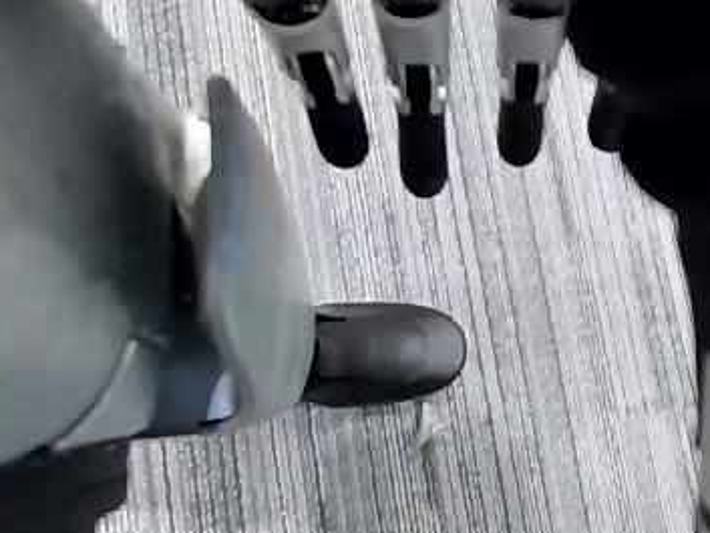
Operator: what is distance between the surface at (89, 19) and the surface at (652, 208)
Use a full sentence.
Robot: A straight line from the surface at (89, 19) to the surface at (652, 208) would be 445 mm long.
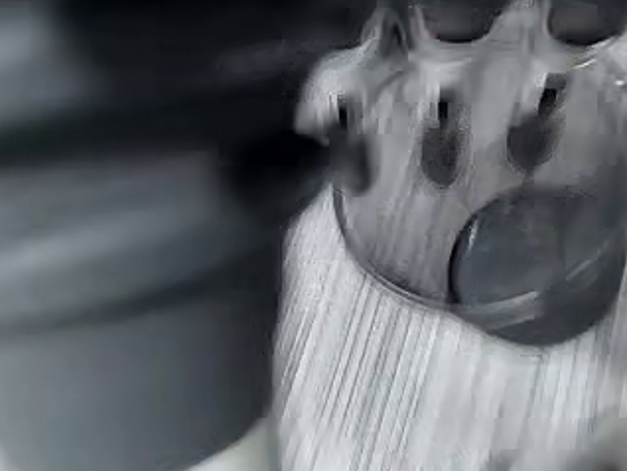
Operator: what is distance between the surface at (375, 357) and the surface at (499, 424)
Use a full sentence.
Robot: A straight line from the surface at (375, 357) to the surface at (499, 424) would be 148 mm long.
